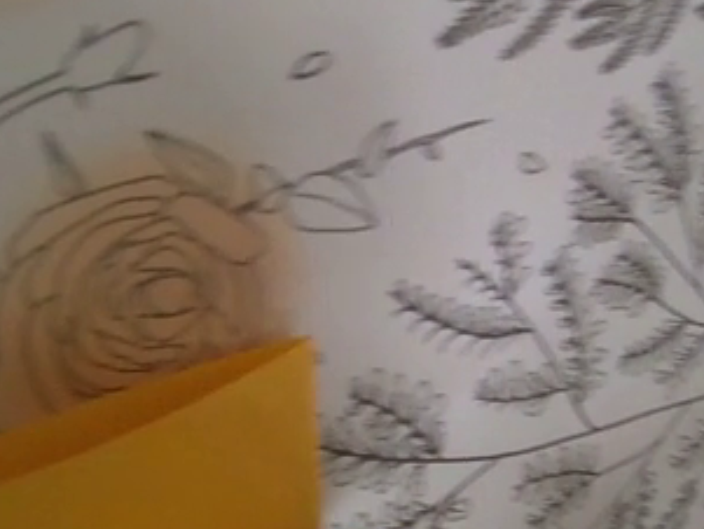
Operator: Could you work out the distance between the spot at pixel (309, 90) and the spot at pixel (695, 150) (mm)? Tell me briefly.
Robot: Somewhere around 72 millimetres.
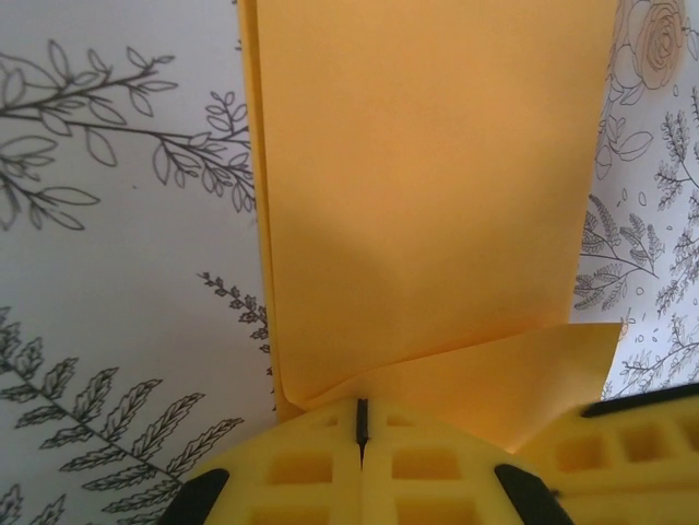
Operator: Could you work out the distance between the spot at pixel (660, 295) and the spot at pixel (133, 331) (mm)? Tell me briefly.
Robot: Somewhere around 191 millimetres.
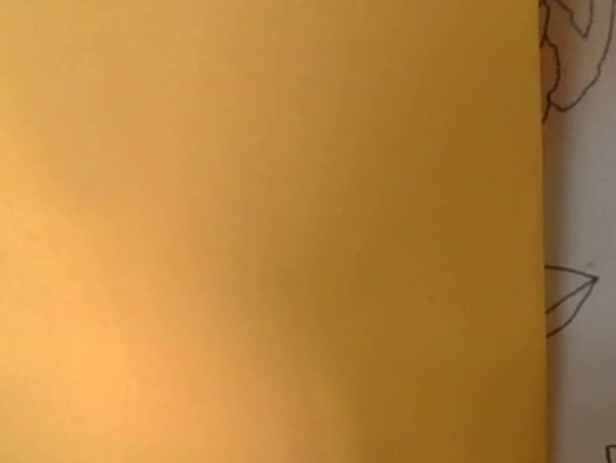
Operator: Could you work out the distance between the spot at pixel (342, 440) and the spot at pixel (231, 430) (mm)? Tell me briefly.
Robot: Somewhere around 17 millimetres.
